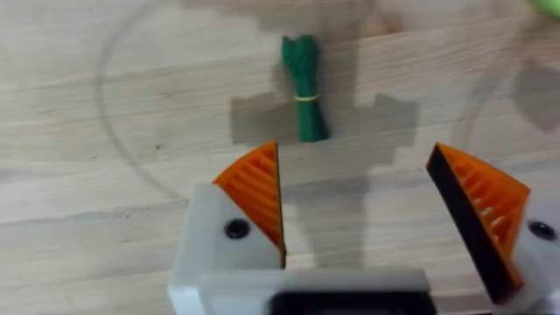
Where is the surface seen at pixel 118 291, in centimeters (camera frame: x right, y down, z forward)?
(-17.5, 14.5, 35.2)

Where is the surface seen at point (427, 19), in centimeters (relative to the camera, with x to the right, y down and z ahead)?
(14.0, -13.2, 29.8)

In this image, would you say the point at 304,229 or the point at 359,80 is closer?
the point at 359,80

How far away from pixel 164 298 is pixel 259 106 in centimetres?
23.8

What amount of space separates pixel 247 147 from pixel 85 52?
17.6 cm

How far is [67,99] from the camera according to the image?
0.307 m

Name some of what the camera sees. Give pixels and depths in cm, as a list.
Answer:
- dark-green vegetable (304, 87): 29.2 cm

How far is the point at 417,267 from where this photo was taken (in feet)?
1.152

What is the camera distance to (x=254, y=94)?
310 millimetres

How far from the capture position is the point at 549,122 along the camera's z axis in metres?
0.318

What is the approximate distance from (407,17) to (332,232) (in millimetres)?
223

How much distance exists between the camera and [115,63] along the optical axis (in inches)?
11.89

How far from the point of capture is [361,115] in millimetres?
315

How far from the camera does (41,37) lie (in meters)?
0.297

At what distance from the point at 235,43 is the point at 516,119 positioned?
287mm

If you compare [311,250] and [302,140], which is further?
[311,250]

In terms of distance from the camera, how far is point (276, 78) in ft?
1.008
